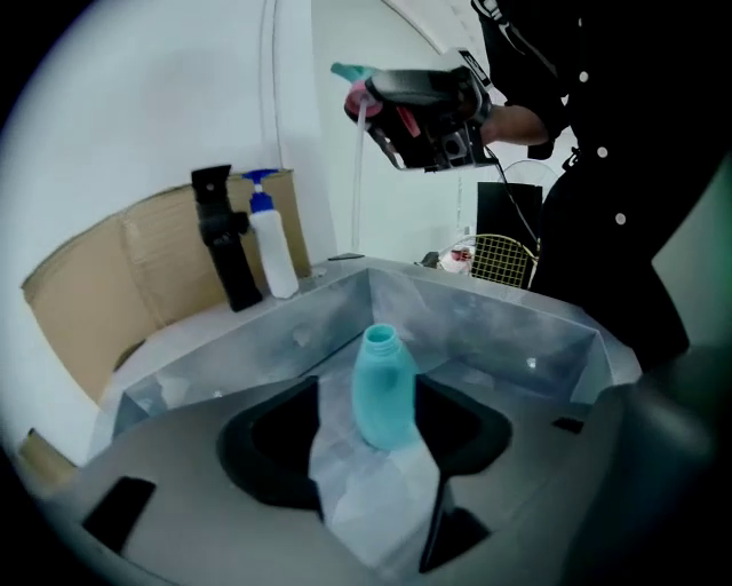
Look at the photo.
Q1. What's the camera-distance offset of pixel (464,379) beyond the grey tray at (491,321)?
A1. about 31 millimetres

Q2. what depth is the blue sprayer at (269,247) at
A2. about 197 millimetres

Q3. Find the distance between pixel (253,306) and the camera.
A3. about 221 millimetres

